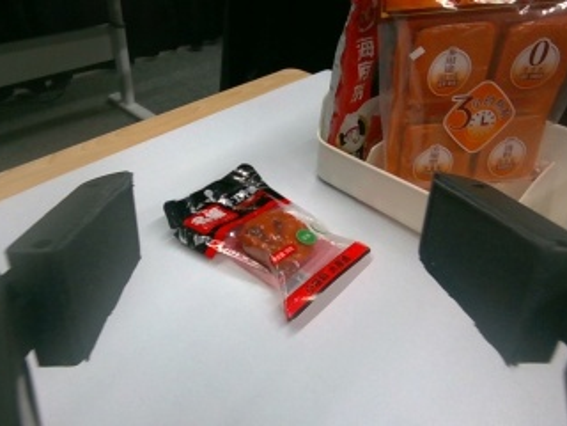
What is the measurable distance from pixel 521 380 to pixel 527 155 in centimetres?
20.3

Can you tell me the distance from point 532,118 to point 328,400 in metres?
0.291

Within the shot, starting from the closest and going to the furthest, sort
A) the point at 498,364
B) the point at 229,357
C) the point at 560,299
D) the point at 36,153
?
the point at 560,299 → the point at 229,357 → the point at 498,364 → the point at 36,153

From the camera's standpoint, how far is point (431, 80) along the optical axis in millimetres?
313

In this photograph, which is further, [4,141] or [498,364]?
[4,141]

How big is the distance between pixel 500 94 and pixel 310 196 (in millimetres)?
186

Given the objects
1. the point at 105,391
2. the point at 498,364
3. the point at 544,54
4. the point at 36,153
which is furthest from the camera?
the point at 36,153

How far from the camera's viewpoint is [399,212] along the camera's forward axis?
0.367 m

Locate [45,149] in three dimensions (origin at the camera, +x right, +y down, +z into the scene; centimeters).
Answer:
(-100.6, -26.6, 154.8)

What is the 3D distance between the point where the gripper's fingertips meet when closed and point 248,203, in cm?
26.0

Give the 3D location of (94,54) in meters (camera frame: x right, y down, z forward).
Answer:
(-0.843, -0.708, 1.653)

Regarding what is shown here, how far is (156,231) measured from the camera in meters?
0.337

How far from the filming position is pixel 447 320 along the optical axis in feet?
0.990

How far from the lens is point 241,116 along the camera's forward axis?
20.69 inches

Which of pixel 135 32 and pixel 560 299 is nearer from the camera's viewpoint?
pixel 560 299

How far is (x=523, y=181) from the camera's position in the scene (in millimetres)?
384

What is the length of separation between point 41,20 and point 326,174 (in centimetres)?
197.3

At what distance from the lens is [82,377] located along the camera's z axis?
231 mm

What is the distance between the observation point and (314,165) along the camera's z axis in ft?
1.469

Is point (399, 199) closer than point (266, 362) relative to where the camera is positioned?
No

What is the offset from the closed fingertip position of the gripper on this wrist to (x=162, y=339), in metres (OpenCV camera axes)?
(-0.081, 0.092, 0.150)

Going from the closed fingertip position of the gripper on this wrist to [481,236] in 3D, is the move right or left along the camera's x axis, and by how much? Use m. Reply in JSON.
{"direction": "right", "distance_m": 0.043}

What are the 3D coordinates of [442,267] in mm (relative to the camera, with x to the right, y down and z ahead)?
(37, 13, 92)

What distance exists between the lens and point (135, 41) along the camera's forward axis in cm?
224.8

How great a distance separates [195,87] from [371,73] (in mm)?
1978

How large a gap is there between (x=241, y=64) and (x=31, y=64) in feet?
2.787

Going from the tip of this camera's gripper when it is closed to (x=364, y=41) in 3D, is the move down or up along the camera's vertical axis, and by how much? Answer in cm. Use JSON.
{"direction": "up", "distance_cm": 14.2}
